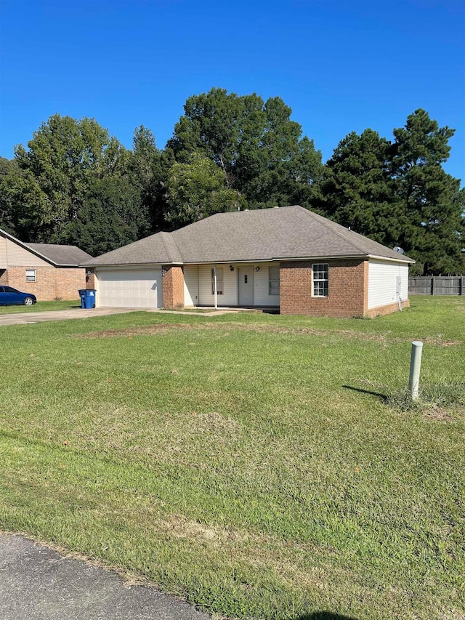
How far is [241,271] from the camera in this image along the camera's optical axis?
23.8 metres

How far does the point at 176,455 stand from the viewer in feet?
16.2

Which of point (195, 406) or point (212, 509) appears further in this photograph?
point (195, 406)

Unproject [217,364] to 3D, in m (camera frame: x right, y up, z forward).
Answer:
(-0.30, -1.09, 8.89)

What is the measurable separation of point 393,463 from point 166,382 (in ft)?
13.4

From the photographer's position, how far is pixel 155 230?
156ft

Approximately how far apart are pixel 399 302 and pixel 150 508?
2218cm

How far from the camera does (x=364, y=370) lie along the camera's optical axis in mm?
8336

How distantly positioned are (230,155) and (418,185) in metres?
19.9

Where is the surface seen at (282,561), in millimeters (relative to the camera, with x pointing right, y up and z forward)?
(349, -1740, 3088)

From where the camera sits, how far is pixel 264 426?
18.5 ft

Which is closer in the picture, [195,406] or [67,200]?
[195,406]

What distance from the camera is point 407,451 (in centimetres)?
488

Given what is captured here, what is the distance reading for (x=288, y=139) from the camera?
4791 cm

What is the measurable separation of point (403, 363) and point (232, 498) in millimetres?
6041

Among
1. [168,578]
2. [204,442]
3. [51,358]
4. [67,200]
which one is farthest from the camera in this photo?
[67,200]

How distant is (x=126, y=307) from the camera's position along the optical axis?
80.9 feet

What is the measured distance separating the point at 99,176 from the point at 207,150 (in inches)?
546

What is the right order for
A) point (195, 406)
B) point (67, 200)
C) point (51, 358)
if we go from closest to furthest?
point (195, 406)
point (51, 358)
point (67, 200)

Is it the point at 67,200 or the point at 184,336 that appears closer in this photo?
the point at 184,336

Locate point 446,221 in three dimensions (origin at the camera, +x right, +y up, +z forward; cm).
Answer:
(1834, 760, 3825)

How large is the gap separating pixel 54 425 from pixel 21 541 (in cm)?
262

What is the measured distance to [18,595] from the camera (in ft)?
9.25
